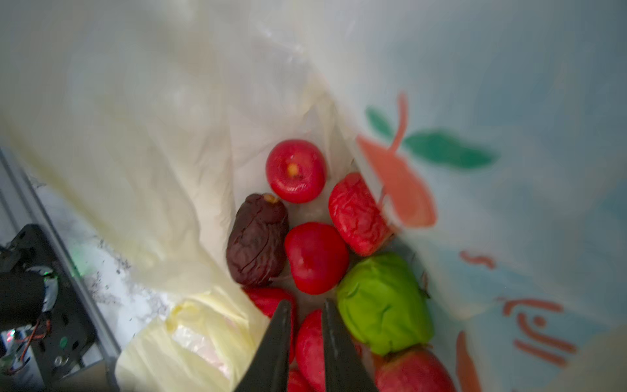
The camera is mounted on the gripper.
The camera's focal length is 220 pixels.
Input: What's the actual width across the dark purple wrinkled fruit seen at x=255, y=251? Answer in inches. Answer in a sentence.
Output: For the dark purple wrinkled fruit seen at x=255, y=251, the width is 1.9 inches.
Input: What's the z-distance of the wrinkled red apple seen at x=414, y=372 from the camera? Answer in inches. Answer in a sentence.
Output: The z-distance from the camera to the wrinkled red apple seen at x=414, y=372 is 6.0 inches.
